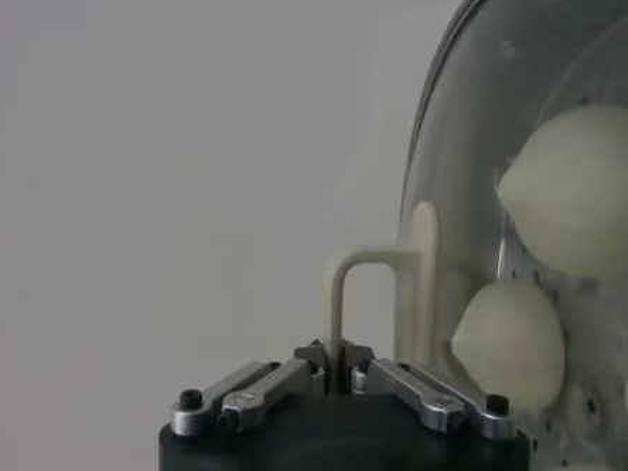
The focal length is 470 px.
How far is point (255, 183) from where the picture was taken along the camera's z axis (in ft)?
1.67

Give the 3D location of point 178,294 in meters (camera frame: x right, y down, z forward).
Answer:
(-0.148, 0.065, 0.510)

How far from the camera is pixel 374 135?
0.51m

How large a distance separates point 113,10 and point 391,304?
17.10 inches

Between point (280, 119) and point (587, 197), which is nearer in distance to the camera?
point (587, 197)

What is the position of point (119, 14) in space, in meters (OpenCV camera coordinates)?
(-0.206, -0.233, 0.489)

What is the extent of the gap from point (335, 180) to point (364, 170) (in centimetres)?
3.3

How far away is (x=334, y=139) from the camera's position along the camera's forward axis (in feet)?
1.68

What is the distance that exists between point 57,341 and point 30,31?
0.33 metres

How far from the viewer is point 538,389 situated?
10.28 inches

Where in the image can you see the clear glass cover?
[522,143]

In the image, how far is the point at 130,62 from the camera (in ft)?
1.61

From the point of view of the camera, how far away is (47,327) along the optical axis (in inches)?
19.53

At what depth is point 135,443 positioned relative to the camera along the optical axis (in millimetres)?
518

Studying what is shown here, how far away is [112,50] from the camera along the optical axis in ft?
1.61

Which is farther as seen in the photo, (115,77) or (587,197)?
(115,77)

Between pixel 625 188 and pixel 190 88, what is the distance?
1.403 feet
